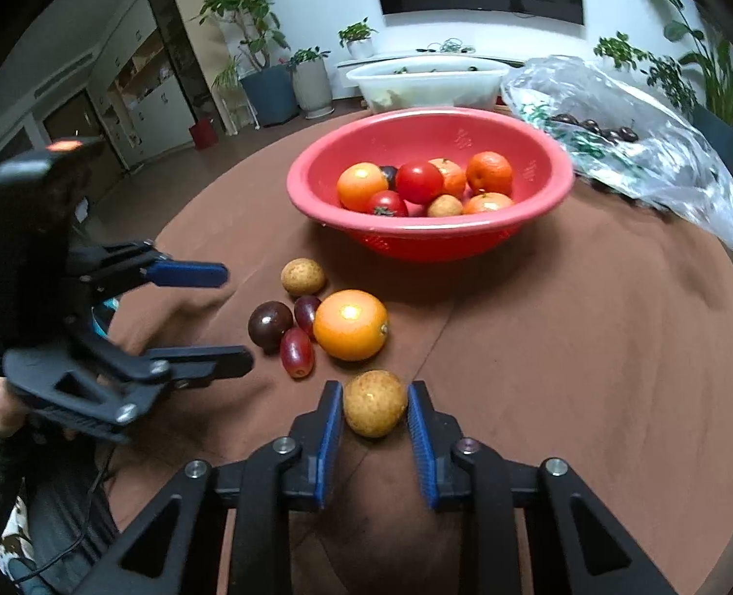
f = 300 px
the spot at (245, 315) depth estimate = 19.1 centimetres.
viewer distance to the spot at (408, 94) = 28.7 centimetres.
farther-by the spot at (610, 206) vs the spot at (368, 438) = 6.7 centimetres.
